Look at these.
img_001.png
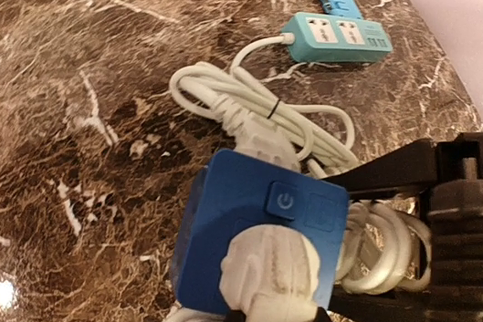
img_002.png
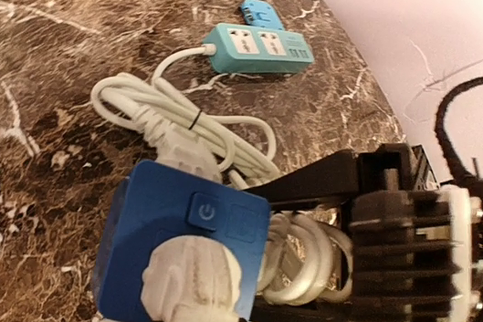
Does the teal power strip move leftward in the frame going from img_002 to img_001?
no

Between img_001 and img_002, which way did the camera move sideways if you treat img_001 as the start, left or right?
right

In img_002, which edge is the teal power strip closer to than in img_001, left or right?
left

